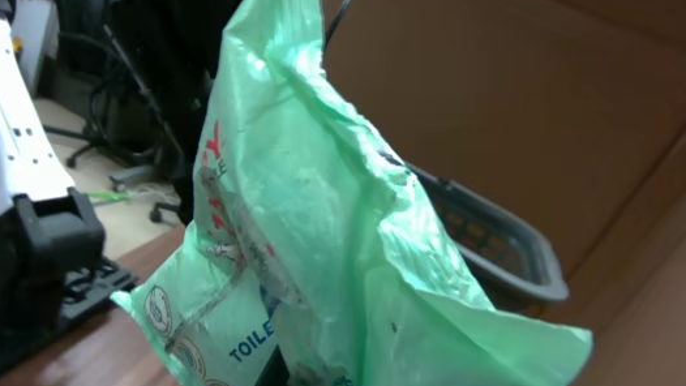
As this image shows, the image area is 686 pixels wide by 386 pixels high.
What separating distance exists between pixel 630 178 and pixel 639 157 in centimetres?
3.8

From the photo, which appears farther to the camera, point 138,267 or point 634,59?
point 634,59

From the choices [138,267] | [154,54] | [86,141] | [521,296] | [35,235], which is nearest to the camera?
[154,54]

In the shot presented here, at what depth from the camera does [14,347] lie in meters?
0.389

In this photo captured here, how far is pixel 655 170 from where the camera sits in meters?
0.744

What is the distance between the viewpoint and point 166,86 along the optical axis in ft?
0.936

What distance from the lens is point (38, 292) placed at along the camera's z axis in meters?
0.376

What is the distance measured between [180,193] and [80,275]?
310 millimetres

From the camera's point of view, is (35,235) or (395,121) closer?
(35,235)

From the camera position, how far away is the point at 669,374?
633 millimetres

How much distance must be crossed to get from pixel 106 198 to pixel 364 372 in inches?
92.49

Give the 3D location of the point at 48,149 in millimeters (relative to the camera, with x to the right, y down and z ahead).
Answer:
(-276, -41, 384)

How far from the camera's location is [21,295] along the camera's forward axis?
1.199 ft

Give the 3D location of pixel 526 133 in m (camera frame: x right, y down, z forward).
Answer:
(0.337, -0.109, 0.792)

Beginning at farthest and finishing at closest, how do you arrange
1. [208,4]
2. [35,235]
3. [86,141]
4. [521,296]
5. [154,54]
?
[86,141] > [521,296] > [35,235] > [154,54] > [208,4]

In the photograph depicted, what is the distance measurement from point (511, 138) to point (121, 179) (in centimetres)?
203.5

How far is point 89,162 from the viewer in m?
2.326

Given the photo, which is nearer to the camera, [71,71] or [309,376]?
[309,376]

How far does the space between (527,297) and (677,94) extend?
54.2 centimetres

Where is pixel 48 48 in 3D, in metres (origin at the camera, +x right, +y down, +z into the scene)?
(-1.926, -0.944, 2.690)

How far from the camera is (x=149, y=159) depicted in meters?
2.370

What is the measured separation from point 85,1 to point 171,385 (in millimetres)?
2182

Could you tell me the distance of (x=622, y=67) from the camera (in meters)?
0.719
